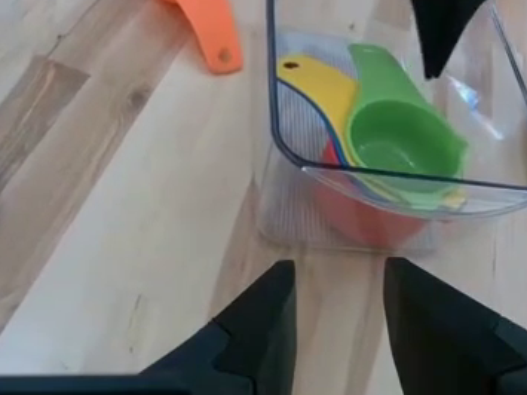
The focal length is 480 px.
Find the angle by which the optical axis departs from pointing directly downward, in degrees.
34 deg
